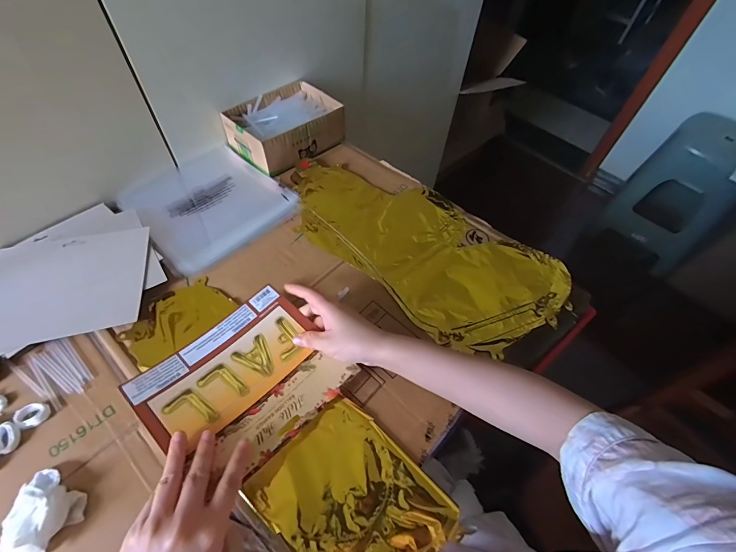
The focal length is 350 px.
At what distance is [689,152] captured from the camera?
1562mm

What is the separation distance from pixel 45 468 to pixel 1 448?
5.7cm

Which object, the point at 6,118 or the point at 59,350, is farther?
the point at 6,118

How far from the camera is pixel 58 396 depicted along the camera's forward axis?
39.6 centimetres

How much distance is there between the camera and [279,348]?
41.6cm

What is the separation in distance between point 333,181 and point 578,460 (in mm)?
508

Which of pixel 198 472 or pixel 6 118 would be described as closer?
pixel 198 472

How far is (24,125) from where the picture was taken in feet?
1.68

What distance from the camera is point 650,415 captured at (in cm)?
82.0

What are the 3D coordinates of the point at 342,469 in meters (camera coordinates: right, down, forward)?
(-0.026, 0.203, 0.372)

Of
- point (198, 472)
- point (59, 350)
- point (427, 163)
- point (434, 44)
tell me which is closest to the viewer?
point (198, 472)

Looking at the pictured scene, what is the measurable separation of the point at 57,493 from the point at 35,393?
0.13 m

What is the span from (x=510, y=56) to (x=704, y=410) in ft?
4.32

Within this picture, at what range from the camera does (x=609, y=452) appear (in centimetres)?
30.1

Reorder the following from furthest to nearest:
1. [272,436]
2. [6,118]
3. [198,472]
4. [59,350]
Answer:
[6,118] > [59,350] > [272,436] > [198,472]

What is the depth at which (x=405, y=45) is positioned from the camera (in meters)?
1.29

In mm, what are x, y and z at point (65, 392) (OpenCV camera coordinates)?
(-341, 131, 399)

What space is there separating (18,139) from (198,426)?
50.5 cm

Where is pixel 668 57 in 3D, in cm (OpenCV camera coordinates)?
(124.3, -90.6, 146.7)

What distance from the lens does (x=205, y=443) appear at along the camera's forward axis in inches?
12.90

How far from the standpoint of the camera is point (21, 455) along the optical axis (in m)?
0.36

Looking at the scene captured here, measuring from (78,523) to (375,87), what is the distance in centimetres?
152.3
